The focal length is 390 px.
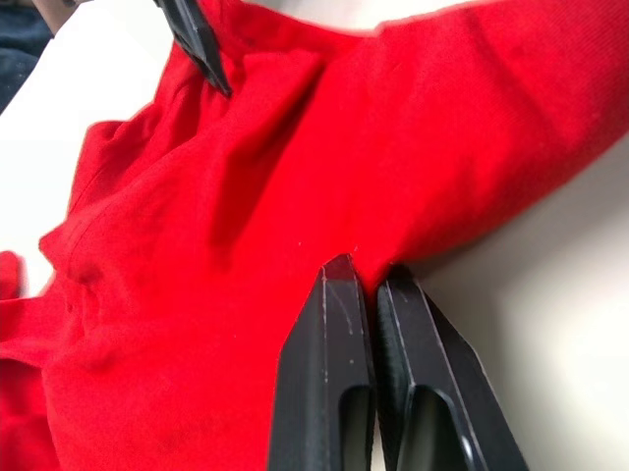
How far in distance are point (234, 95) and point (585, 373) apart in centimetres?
15.6

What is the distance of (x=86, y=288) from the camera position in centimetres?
15.9

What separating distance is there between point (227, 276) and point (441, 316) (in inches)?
3.05

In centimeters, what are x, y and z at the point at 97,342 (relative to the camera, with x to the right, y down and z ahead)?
(-7.8, 3.9, 13.7)

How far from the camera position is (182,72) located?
20.4cm

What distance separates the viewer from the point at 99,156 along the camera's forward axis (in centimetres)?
20.9

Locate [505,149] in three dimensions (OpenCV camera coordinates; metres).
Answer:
(0.037, -0.017, 0.075)

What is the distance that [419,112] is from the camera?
0.087 metres

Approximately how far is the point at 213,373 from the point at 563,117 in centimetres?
10.3

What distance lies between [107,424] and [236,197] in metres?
0.083

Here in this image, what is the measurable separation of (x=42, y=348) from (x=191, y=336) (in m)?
0.112

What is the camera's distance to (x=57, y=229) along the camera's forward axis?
0.200 metres

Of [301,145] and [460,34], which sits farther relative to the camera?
[301,145]

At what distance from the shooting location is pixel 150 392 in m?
0.114

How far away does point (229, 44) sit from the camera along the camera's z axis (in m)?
0.174

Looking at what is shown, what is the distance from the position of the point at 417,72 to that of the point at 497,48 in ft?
0.060

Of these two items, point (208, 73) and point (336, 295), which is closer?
point (336, 295)

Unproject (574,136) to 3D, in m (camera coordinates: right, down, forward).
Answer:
(0.050, -0.019, 0.074)

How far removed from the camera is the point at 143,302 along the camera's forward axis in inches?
5.36

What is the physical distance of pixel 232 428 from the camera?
0.099 meters

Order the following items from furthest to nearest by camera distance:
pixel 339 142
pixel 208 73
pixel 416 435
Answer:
1. pixel 208 73
2. pixel 339 142
3. pixel 416 435

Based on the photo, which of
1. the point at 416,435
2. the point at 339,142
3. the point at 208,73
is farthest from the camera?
the point at 208,73
